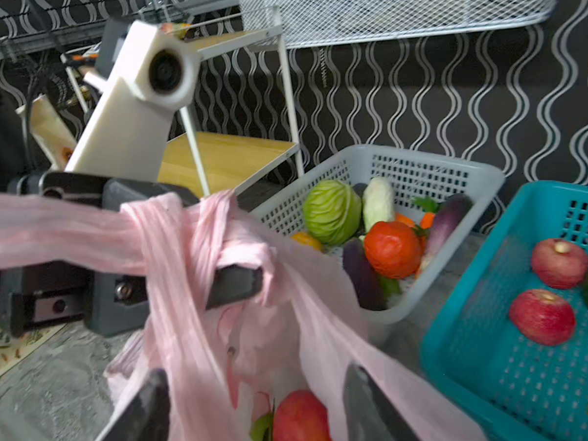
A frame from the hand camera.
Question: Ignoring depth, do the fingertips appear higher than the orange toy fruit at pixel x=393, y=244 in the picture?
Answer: no

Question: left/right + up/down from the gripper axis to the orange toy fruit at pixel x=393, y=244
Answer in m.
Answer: right by 0.183 metres, down by 0.157 metres

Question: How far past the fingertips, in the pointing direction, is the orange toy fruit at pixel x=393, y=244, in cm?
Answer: ~29.5 centimetres

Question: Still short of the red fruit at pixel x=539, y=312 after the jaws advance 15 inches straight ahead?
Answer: no

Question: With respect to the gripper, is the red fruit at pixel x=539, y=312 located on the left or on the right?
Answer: right

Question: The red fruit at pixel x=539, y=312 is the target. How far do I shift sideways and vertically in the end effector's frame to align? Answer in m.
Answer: right by 0.302 metres, down by 0.168 metres

